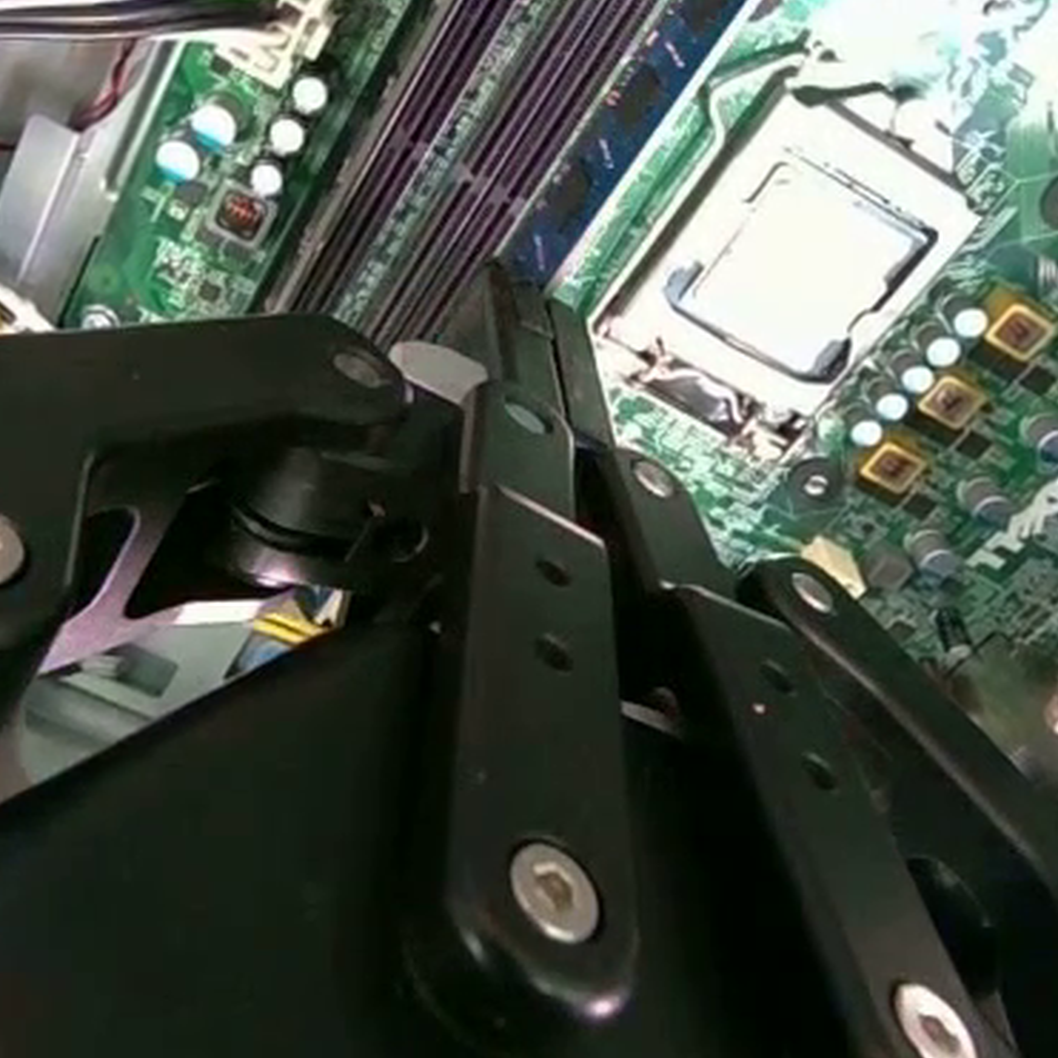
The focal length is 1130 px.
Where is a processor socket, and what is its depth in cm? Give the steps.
Position in the image: (814, 232)
Edge pixels: (684, 378), (889, 141)
Size in the image = sqrt((889 - 684)^2 + (378 - 141)^2) = 313 px
True size ≈ 5.8 cm
Distance from the camera = focal length * true size / size in the image = 1130 * 5.8 / 313 = 20.9 cm
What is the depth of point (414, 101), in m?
0.199
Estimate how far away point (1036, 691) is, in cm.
26.8
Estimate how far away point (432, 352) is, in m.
0.140
